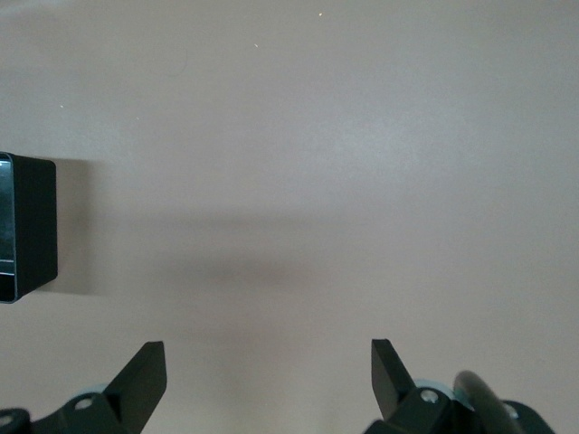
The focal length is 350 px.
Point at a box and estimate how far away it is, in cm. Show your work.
Pixel: (27, 227)
Endpoints: (28, 157), (28, 293)
Size in pixels = 293 - 157 = 136 px
Actual size ≈ 22.8 cm
Distance from the camera = focal length × actual size / size in pixels = 350 × 22.8 / 136 = 58.7 cm
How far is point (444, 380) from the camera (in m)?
0.62
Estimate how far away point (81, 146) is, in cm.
63.1
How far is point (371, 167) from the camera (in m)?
0.59
